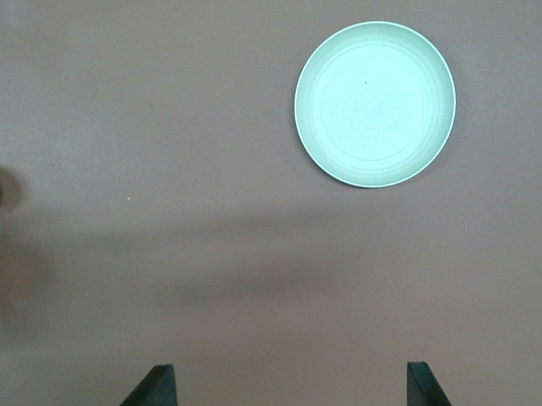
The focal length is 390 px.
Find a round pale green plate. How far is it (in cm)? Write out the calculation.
Location: (374, 94)
Edge pixels: (375, 21), (375, 186)
Size in the image = 186 - 21 = 165 px
True size ≈ 22.6 cm
Depth = focal length · true size / size in the image = 390 · 22.6 / 165 = 53.4 cm
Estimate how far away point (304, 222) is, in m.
0.60
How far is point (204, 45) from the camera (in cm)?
56.2
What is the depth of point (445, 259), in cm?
60.2
